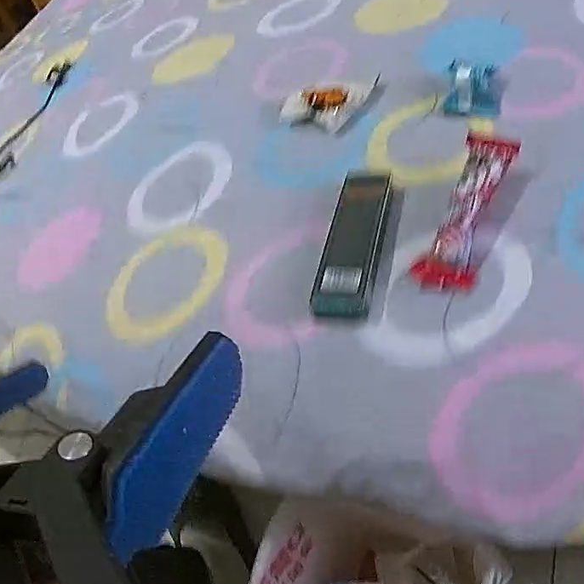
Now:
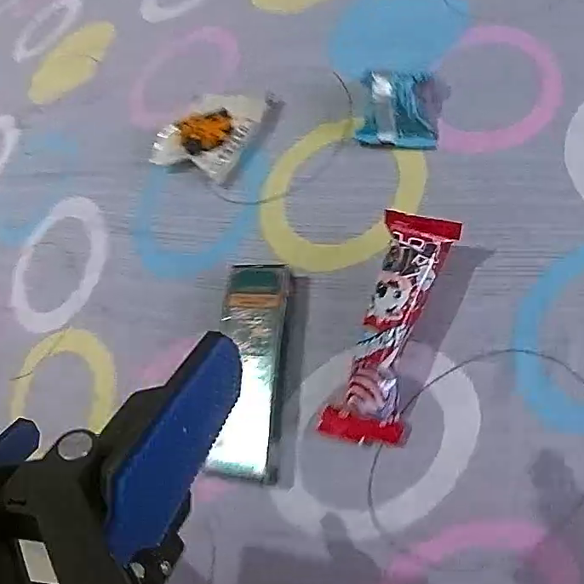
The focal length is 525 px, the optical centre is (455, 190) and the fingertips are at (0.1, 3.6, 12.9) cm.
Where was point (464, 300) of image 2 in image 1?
[520, 200]
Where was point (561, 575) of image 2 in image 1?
out of view
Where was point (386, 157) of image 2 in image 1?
[462, 121]
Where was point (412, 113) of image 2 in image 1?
[483, 90]
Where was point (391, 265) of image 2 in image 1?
[469, 167]
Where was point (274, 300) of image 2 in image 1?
[380, 195]
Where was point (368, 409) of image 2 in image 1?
[450, 254]
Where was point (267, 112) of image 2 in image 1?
[373, 91]
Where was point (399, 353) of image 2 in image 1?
[475, 221]
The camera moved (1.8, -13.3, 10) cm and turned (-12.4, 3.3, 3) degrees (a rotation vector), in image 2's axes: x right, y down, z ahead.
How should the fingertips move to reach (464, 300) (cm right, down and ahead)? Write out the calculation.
Match in image 1: (520, 200)
Lens distortion: small
Without the rotation = (520, 200) rotated by (12.4, -3.3, -3) degrees = (488, 83)
Disparity in y = 83 - 300 = -217 px
Pixels from centre = 83 - 190 = -107 px
Depth = (focal length · move down - pixels from centre · move ahead) / disparity = (525 · (-13.3) - (-107) · 10) / (-217) = (-6982.5 - (-1070)) / (-217) = -5912.5 / (-217) = 27.2 cm
Right of the camera = (x - centre x) · depth / focal length = (464 - 455) · 27.2 / 525 = 0.5 cm
Down from the camera = (y - centre y) · depth / focal length = (300 - 190) · 27.2 / 525 = 5.7 cm
From the fingertips = (right, down, depth) - fingertips = (0.5, 5.7, 27.2) - (0.1, 3.6, 12.9) = (0.4, 2.1, 14.3) cm
Is that point where the fingertips would close? no
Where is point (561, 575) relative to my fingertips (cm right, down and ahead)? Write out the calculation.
Match in image 1: out of view, so can't triangulate
Depth ≈ 19.6 cm
Right of the camera ≈ 5.0 cm
Down from the camera ≈ 18.3 cm
From the fingertips = (right, down, depth) - fingertips = (5.0, 18.3, 19.6) - (0.1, 3.6, 12.9) = (4.9, 14.7, 6.7) cm
Is that point where the fingertips would close? no
